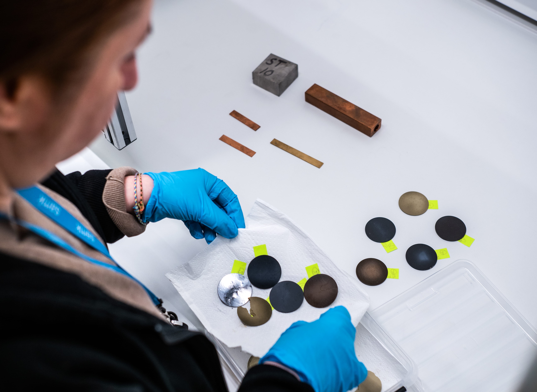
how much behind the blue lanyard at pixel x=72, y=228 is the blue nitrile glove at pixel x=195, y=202 21.6 centimeters
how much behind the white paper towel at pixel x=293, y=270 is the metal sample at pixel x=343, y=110 16.8 centimeters
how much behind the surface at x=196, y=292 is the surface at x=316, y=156 15.3 centimeters
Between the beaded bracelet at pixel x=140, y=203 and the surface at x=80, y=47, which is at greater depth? the beaded bracelet at pixel x=140, y=203
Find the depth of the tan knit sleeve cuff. 72.6 centimeters
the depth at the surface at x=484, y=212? 85.2 centimeters
